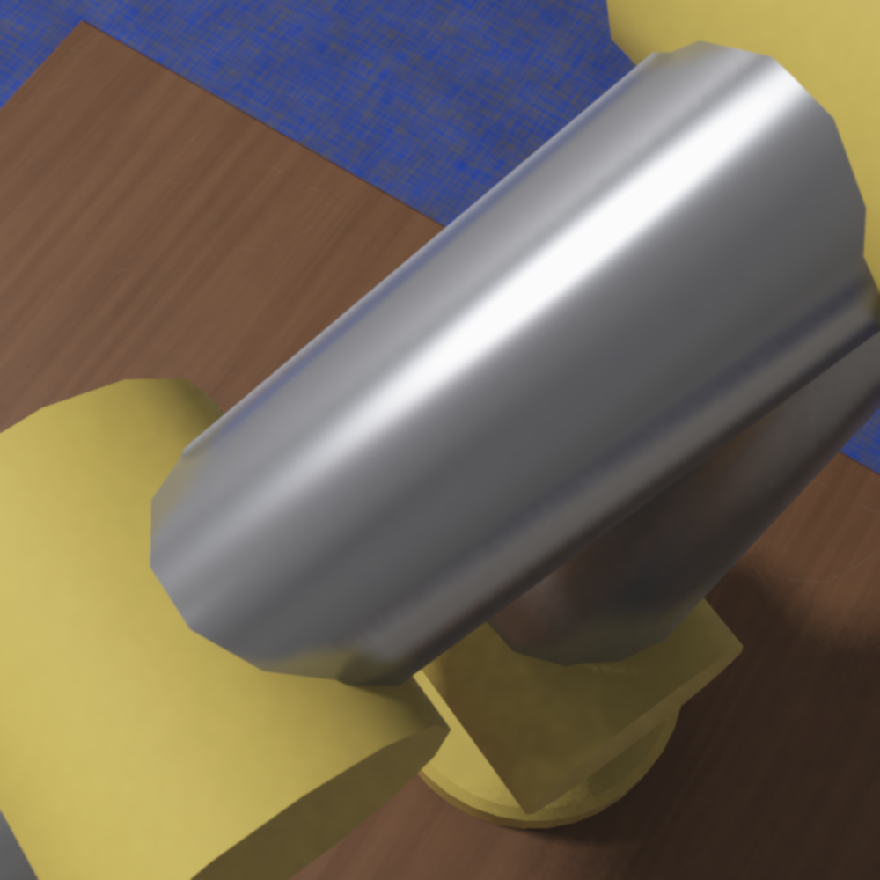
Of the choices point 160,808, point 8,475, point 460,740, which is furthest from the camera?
point 460,740

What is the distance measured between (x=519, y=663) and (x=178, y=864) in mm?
193

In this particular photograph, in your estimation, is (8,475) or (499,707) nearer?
(8,475)

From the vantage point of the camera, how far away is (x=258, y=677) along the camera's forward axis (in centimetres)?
28.5

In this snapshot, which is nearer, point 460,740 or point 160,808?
point 160,808

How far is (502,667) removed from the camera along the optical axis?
45.0 centimetres

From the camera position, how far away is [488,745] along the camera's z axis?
1.533 ft

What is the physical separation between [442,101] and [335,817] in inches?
47.14

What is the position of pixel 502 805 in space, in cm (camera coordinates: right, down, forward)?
(2.5, 14.3, 54.6)

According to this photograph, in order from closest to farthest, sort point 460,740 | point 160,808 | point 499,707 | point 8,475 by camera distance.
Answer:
point 160,808, point 8,475, point 499,707, point 460,740

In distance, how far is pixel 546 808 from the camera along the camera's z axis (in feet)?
1.788

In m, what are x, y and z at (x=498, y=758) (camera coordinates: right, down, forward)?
(0.019, 0.106, 0.465)

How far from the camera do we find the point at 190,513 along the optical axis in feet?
0.952

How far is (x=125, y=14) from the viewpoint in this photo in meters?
1.479

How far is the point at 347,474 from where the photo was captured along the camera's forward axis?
0.274 metres

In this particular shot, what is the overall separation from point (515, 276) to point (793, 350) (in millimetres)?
54

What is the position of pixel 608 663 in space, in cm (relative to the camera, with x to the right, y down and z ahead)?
(5.3, 7.1, 44.1)

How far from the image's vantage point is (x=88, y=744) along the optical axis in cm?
28.0

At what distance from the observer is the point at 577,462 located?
0.269 meters

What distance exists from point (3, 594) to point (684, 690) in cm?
24.8

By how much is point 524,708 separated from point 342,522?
7.56 inches

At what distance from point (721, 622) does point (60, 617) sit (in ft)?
0.832
